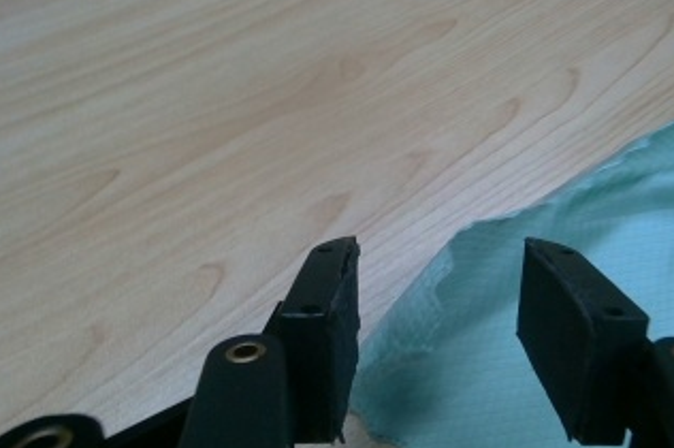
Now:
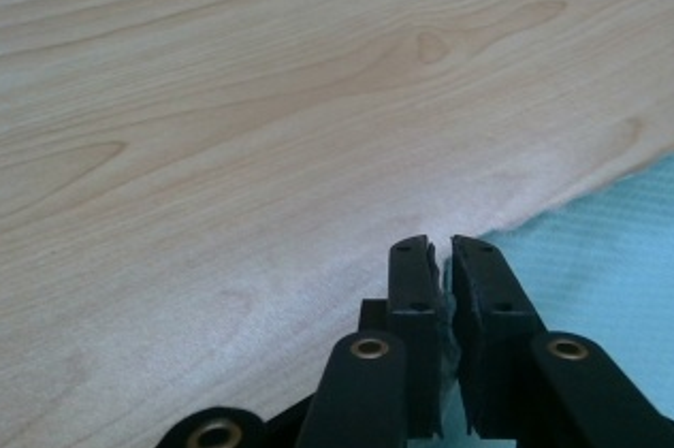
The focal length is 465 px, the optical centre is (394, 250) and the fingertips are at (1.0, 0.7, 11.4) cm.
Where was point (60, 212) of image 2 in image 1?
[74, 226]
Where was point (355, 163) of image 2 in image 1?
[296, 161]
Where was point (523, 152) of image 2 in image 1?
[427, 135]
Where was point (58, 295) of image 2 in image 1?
[78, 284]
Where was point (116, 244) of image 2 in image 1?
[118, 243]
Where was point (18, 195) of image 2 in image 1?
[40, 218]
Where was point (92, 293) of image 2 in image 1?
[104, 280]
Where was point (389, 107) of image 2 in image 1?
[320, 117]
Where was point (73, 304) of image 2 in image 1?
[90, 289]
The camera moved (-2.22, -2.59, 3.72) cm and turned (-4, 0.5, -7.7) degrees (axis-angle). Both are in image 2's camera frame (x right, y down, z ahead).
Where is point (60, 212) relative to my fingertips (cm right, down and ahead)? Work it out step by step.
Match in image 1: (74, 226)
Lens distortion: small
Without the rotation = (74, 226) rotated by (4, -0.5, 7.7) degrees = (73, 149)
Parallax in y = 149 - 212 = -63 px
Pixels from centre = 149 - 250 = -101 px
Depth = (focal length * move down - pixels from centre * move ahead) / parallax = (465 * (-2.59) - (-101) * 3.72) / (-63) = (-1204.35 - (-375.72)) / (-63) = -828.63 / (-63) = 13.2 cm
Right of the camera = (x - centre x) * depth / focal length = (60 - 394) * 13.2 / 465 = -9.5 cm
Down from the camera = (y - centre y) * depth / focal length = (212 - 250) * 13.2 / 465 = -1.1 cm
From the fingertips = (right, down, depth) - fingertips = (-9.5, -1.1, 13.2) - (1.0, 0.7, 11.4) = (-10.5, -1.8, 1.8) cm
If I closed now, would that point be between the fingertips? no
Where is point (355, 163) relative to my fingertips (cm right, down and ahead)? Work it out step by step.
Match in image 1: (296, 161)
Lens distortion: small
Without the rotation = (296, 161) rotated by (4, -0.5, 7.7) degrees = (305, 114)
Parallax in x = 305 - 355 = -50 px
Pixels from centre = 305 - 394 = -89 px
Depth = (focal length * move right - pixels from centre * move ahead) / parallax = (465 * (-2.22) - (-89) * 3.72) / (-50) = (-1032.3 - (-331.08)) / (-50) = -701.22 / (-50) = 14.0 cm
Right of the camera = (x - centre x) * depth / focal length = (355 - 394) * 14.0 / 465 = -1.2 cm
Down from the camera = (y - centre y) * depth / focal length = (163 - 250) * 14.0 / 465 = -2.6 cm
From the fingertips = (right, down, depth) - fingertips = (-1.2, -2.6, 14.0) - (1.0, 0.7, 11.4) = (-2.2, -3.3, 2.6) cm
If I closed now, would that point be between the fingertips? no
